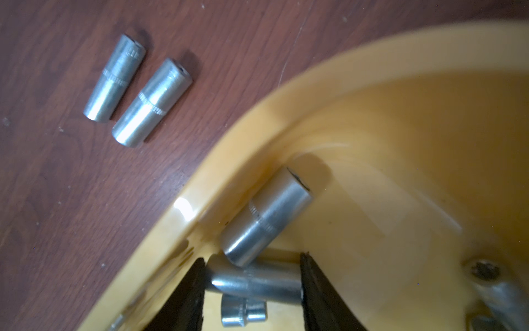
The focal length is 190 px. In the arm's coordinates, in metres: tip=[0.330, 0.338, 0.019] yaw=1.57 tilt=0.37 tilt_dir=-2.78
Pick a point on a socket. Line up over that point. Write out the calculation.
Socket: at (258, 282)
Going straight down, the gripper lands at: (258, 269)
Gap right in the image ≈ 0.001 m
Gap up in the image ≈ -0.001 m
Image right, in the arm's axes = (cos(yaw), sin(yaw)) = (cos(1.57), sin(1.57)) = (0.001, 1.000)
Image up, in the arm's axes = (-sin(yaw), cos(yaw)) = (-1.000, 0.001)
Move = gap right * image right + gap up * image up = 0.001 * (0.001, 1.000) + (-0.001) * (-1.000, 0.001) = (0.001, 0.001) m
Goal = tip + move = (0.330, 0.338) + (0.001, 0.001) = (0.331, 0.339) m
Distance to move = sqrt(0.001^2 + 0.001^2) = 0.001 m
Lined up to begin with (within 0.02 m)? 0.001 < 0.02, so yes
